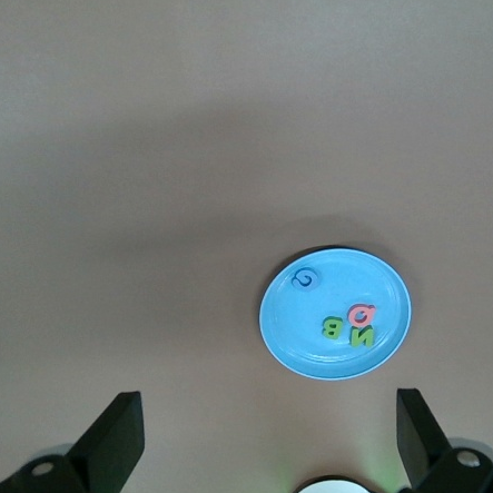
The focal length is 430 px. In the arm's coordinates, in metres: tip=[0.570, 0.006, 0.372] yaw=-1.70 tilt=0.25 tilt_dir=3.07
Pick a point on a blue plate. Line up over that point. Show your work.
Blue plate: at (336, 308)
Spot straight below the gripper: (281, 178)
Offset right in the image ≈ 0.070 m
Offset up in the image ≈ -0.180 m
Image right, in the arm's axes = (cos(yaw), sin(yaw)) = (cos(-1.70), sin(-1.70)) = (-0.129, -0.992)
Image up, in the arm's axes = (-sin(yaw), cos(yaw)) = (0.992, -0.129)
Move = offset right · image right + offset up · image up = 0.070 · (-0.129, -0.992) + (-0.180) · (0.992, -0.129) = (-0.188, -0.046) m
New position = tip + move = (0.570, 0.006) + (-0.188, -0.046) = (0.382, -0.040) m
Distance to move = √((-0.188)² + (-0.046)²) = 0.194 m
Already lined up (within 0.02 m)? 0.194 ≥ 0.02, so no
